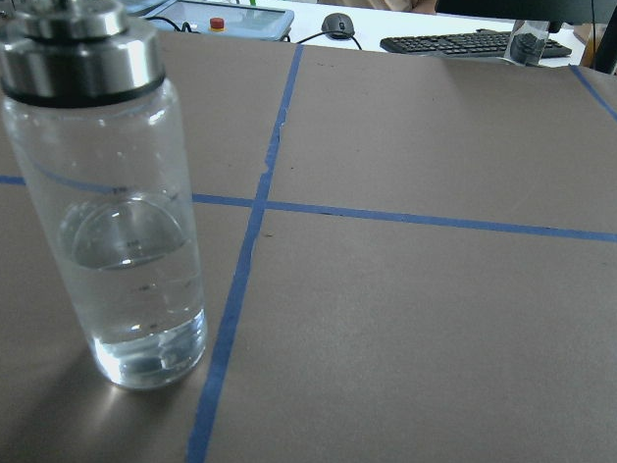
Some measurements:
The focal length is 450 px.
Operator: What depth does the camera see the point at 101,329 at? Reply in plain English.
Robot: Maybe 20.5 centimetres.
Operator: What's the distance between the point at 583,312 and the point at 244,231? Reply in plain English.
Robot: Close to 23.5 centimetres.
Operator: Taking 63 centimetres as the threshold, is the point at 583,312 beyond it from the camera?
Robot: No.
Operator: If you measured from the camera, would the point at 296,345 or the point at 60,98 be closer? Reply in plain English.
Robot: The nearer one is the point at 60,98.
